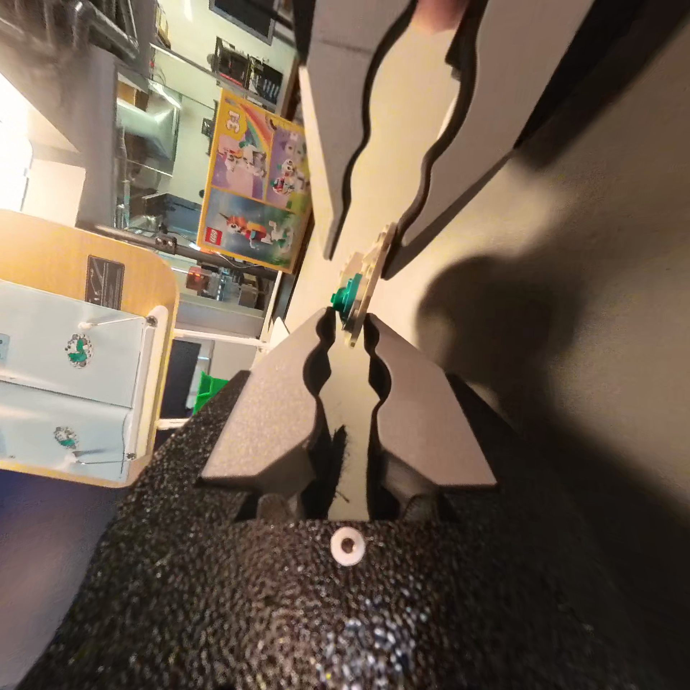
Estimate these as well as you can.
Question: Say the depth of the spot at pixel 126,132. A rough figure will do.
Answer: It's 438 cm away.

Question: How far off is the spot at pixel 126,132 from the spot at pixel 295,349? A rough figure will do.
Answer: They're about 628 cm apart.

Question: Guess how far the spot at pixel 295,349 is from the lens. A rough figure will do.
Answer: 11 cm, roughly.

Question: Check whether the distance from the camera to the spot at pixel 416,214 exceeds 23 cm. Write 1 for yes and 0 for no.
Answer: 0

